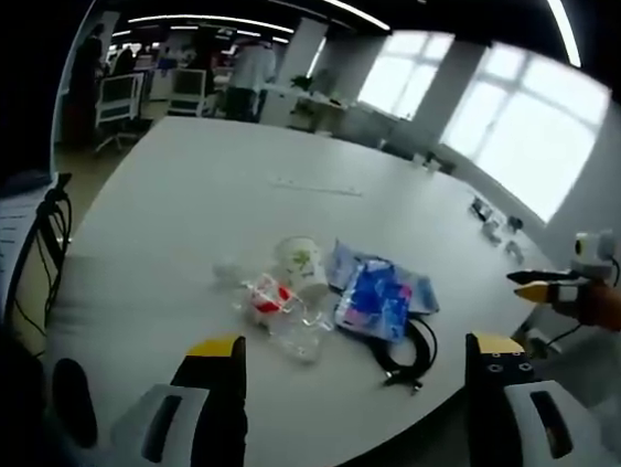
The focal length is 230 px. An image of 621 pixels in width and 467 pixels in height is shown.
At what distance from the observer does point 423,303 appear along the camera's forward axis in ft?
1.242

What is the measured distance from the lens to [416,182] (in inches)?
41.49

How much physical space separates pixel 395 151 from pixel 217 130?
2.099 meters

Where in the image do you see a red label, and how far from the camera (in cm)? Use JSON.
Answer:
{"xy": [265, 299], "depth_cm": 26.1}

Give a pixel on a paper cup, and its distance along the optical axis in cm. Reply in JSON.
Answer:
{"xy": [301, 262], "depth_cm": 32.3}

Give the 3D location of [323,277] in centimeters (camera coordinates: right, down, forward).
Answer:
(1.8, 6.1, 32.1)

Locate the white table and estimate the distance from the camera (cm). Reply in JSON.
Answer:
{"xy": [193, 210], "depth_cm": 42.4}

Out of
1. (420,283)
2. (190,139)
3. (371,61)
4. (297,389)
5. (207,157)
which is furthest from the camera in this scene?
(371,61)

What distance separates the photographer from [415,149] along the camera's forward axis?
2.482 m

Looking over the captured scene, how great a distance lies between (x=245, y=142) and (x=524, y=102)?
9.507ft

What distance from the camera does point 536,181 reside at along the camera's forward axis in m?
1.507

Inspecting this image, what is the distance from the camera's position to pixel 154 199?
1.349 feet

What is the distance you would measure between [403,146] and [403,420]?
275.4 centimetres

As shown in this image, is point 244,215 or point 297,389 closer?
point 297,389

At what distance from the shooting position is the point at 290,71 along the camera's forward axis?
182.01 inches

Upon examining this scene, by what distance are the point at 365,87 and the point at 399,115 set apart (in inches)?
50.25

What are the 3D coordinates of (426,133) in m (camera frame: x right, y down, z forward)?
(1.411, -1.289, 2.498)

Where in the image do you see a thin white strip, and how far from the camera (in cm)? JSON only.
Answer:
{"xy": [317, 190], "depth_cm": 64.3}

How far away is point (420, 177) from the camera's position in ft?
3.950

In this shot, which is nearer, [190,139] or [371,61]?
[190,139]

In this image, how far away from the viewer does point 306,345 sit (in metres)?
0.281

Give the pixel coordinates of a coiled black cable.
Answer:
[405, 353]
